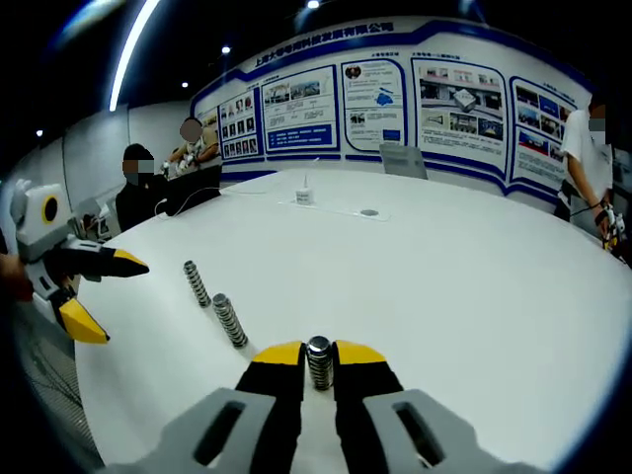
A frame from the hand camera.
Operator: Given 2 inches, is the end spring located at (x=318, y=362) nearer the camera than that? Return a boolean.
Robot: false
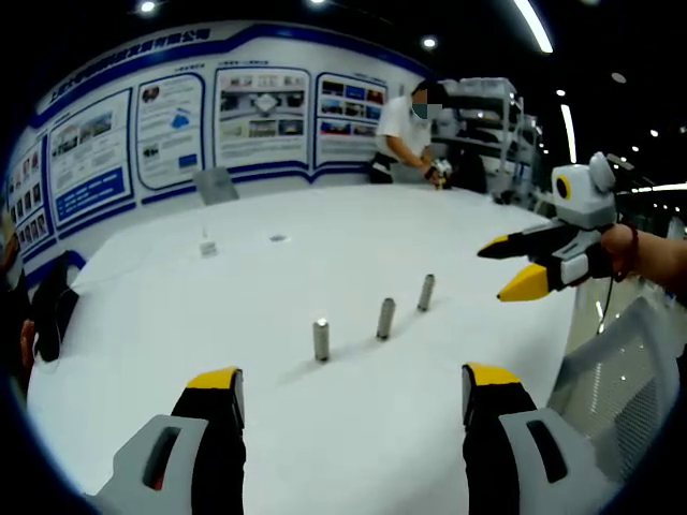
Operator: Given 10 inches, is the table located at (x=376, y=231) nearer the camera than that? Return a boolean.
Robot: false
